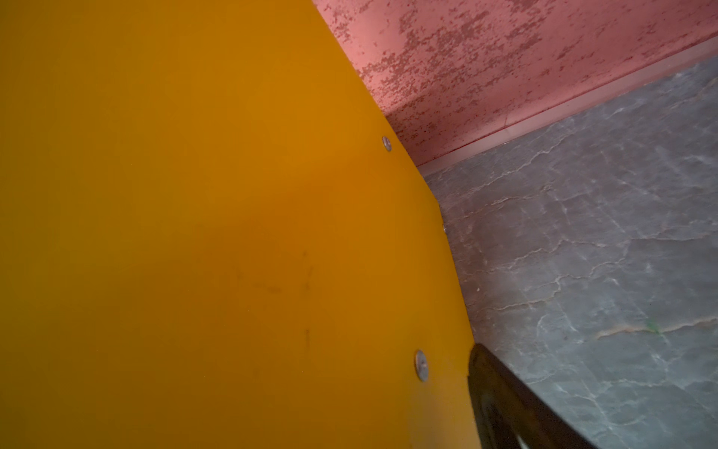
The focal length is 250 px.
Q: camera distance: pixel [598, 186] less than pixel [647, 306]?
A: no
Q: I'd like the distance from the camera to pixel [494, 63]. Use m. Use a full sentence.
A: The distance between the lens and pixel [494, 63] is 0.244 m.
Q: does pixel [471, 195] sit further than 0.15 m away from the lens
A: yes
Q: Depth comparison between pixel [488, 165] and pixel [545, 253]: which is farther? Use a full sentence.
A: In terms of distance to the camera, between pixel [488, 165] and pixel [545, 253] the larger belongs to pixel [488, 165].
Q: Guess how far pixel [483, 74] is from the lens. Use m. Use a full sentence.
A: The image puts pixel [483, 74] at a depth of 0.253 m.
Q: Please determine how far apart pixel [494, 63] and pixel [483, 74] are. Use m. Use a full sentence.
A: Going straight from pixel [494, 63] to pixel [483, 74] covers 0.012 m.
